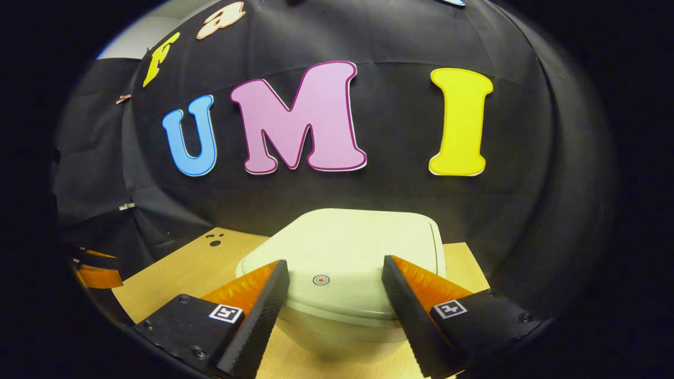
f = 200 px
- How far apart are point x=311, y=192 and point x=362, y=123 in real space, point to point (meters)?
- Best guess: 0.245 m.
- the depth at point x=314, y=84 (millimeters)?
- 374 mm from the camera.
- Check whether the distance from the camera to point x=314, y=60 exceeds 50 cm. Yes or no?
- no
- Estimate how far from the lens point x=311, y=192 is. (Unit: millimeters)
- Roughly 518 mm from the viewpoint.
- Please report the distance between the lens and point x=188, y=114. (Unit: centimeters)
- 46.4 cm, roughly.
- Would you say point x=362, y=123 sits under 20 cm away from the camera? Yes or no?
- no
